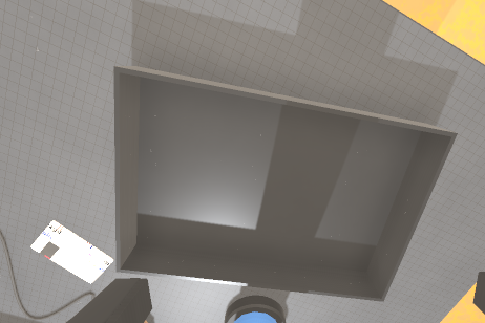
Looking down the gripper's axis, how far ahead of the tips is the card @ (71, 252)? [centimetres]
24.9 cm or so.
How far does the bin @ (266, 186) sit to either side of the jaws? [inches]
Roughly 0.8 in left.
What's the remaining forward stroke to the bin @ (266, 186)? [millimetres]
255 mm along the approach axis.
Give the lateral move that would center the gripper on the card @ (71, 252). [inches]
10.6 in left to line up with the card @ (71, 252).
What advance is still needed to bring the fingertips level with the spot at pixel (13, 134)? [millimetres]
That'd be 229 mm.
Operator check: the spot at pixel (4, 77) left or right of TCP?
The spot at pixel (4, 77)? left.
